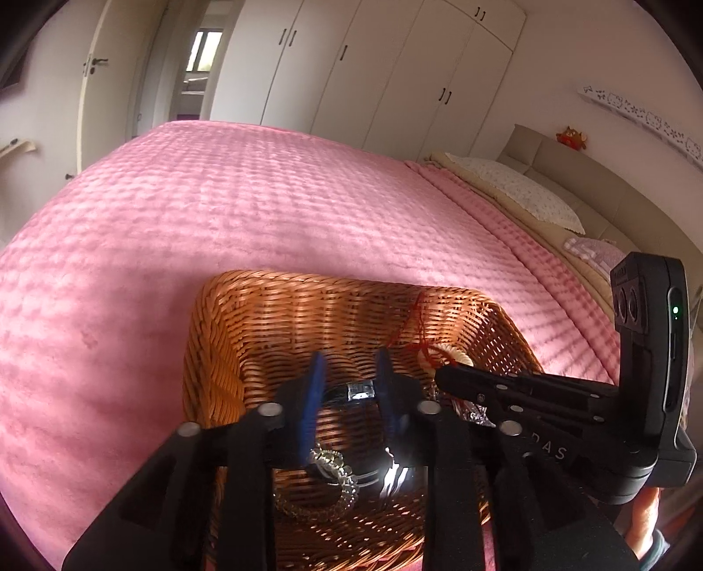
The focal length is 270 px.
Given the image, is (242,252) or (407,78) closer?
(242,252)

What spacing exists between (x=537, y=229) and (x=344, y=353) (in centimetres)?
95.0

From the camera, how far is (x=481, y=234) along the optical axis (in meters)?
0.715

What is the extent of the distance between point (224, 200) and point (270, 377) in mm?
297

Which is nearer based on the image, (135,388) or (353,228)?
(135,388)

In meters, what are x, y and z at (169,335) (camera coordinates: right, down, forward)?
(-0.142, 0.035, 0.176)

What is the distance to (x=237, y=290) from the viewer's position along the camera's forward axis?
0.562ft

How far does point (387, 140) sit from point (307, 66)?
82.5cm

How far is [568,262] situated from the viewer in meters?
0.687

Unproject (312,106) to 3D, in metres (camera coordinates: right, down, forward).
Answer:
(-0.258, -1.226, 1.492)

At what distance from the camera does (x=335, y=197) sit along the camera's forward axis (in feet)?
1.652

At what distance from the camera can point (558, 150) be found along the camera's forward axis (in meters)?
1.108

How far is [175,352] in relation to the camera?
6.61 inches

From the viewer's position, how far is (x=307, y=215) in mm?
402

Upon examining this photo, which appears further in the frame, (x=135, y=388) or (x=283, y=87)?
(x=283, y=87)

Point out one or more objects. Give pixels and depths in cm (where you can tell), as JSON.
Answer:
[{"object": "dark bracelet", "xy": [358, 390]}, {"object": "pink-covered bed", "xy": [263, 211], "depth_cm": 36.9}]

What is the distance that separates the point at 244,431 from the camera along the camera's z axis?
67 millimetres

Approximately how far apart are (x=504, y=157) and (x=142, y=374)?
2021 millimetres
